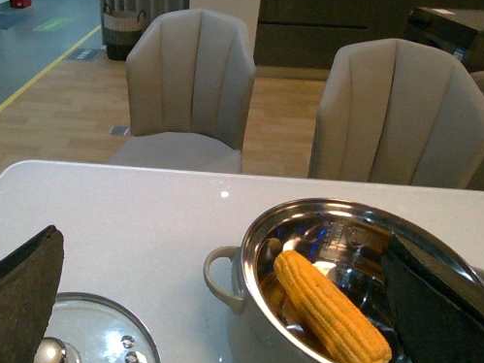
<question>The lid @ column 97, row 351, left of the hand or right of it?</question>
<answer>Should be left.</answer>
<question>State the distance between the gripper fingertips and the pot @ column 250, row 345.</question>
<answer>Something like 31.8cm.</answer>
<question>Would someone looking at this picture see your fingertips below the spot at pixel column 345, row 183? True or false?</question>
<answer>True.</answer>
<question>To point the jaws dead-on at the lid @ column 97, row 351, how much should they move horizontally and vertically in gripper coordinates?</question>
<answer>It's 11.1cm left and 34.5cm down.</answer>
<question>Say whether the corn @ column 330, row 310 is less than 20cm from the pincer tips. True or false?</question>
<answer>false</answer>
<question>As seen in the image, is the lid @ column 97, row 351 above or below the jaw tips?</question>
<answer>In the image, the lid @ column 97, row 351 is below the jaw tips.</answer>
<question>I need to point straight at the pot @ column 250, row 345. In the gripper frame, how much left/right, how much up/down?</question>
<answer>It's 5.4cm right and 27.1cm down.</answer>
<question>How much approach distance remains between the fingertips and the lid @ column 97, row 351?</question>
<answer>Close to 20.0cm.</answer>
